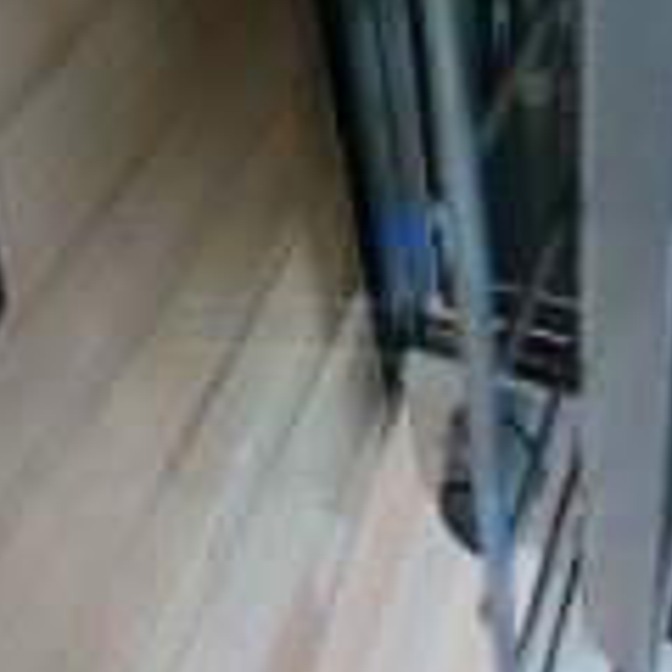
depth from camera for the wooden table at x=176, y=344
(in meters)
0.164 m
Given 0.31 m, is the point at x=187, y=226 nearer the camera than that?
yes
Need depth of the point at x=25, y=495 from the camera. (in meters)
0.131 m
